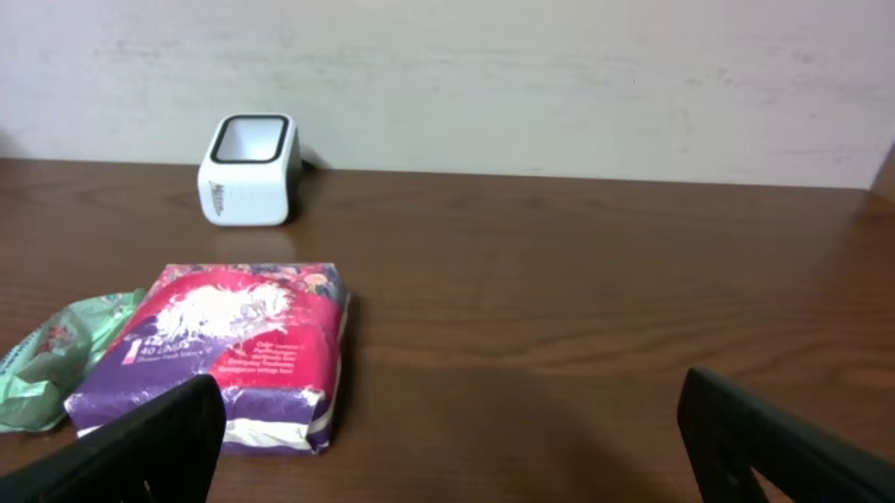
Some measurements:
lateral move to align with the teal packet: left 22.4 centimetres
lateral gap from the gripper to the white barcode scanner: left 19.6 centimetres
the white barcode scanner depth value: 45.1 centimetres
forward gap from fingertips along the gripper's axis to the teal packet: 13.0 centimetres
